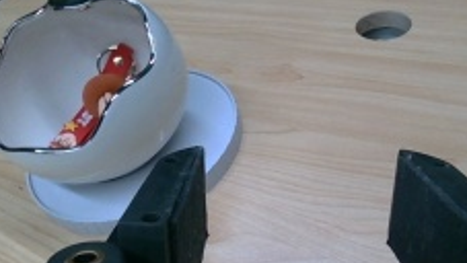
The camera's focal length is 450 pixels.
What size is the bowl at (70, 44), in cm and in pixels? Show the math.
Physical size ~ 12.6 cm
Opposite edges: (36, 173), (137, 1)
Size in pixels = sqrt((137 - 36)**2 + (173 - 1)**2) = 199 px
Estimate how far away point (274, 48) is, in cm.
41.4
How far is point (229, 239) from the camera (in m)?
0.279
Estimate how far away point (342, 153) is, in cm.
30.9
